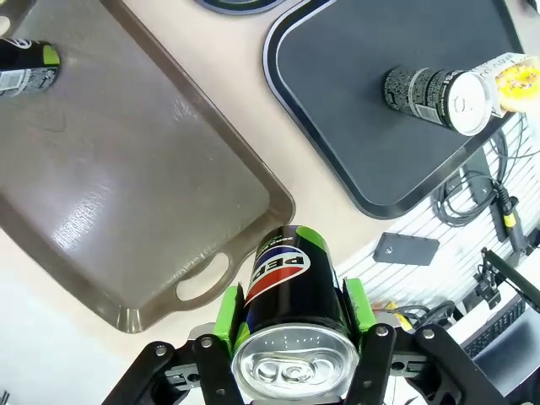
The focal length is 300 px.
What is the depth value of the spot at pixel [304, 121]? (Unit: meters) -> Roughly 0.297 m.
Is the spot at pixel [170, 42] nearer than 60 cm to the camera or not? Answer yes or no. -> Yes.
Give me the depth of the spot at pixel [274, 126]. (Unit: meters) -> Roughly 0.298 m.
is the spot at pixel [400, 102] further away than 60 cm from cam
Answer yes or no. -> No.
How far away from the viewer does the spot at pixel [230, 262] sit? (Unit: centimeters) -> Roughly 33.9 cm.
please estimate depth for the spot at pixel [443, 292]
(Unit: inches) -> Roughly 28.1 in.
